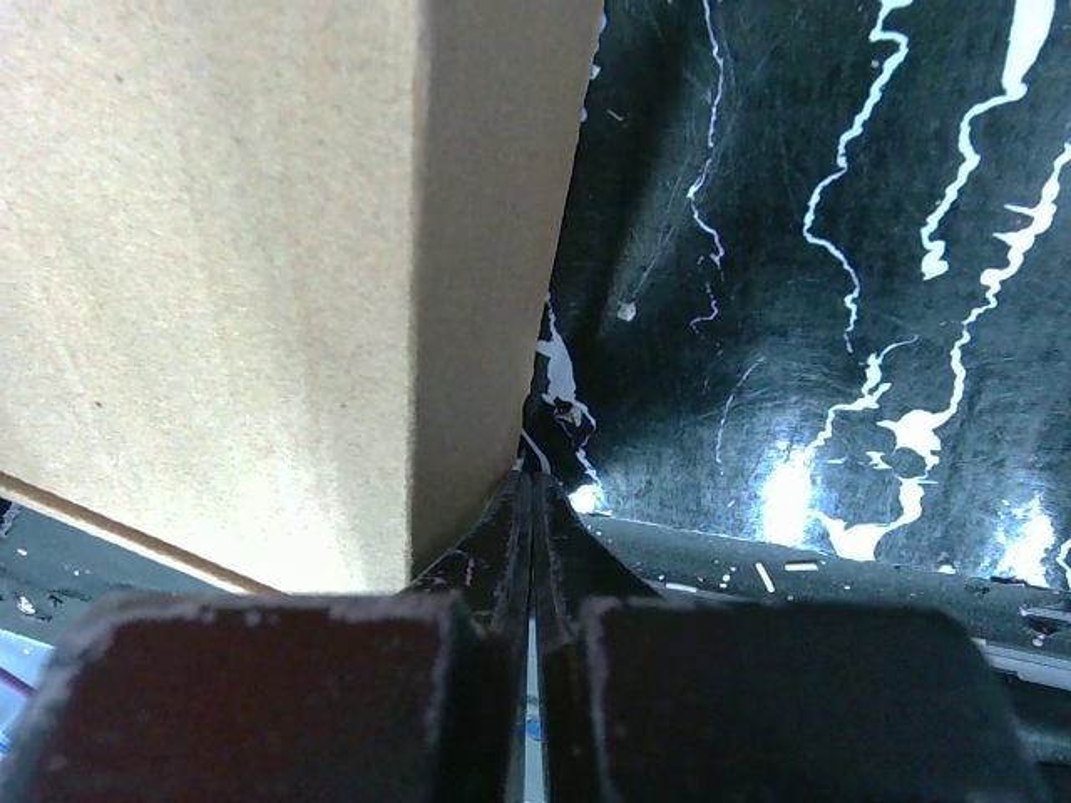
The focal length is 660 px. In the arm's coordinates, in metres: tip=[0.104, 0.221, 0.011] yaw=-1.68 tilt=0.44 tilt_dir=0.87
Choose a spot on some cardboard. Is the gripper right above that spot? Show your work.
Cardboard: at (280, 213)
Going straight down, the gripper lands at: (539, 485)
Gap right in the picture ≈ -0.006 m
Gap up in the picture ≈ 0.082 m
Picture right, in the arm's axes = (cos(yaw), sin(yaw)) = (cos(-1.68), sin(-1.68)) = (-0.109, -0.994)
Picture up, in the arm's axes = (-sin(yaw), cos(yaw)) = (0.994, -0.109)
Move = gap right · picture right + gap up · picture up = -0.006 · (-0.109, -0.994) + 0.082 · (0.994, -0.109) = (0.082, -0.003) m
Target = tip + move = (0.104, 0.221) + (0.082, -0.003) = (0.186, 0.218) m
Length of the move = √(0.082² + (-0.003)²) = 0.082 m
Lined up (within 0.02 m)? 0.082 ≥ 0.02, so no
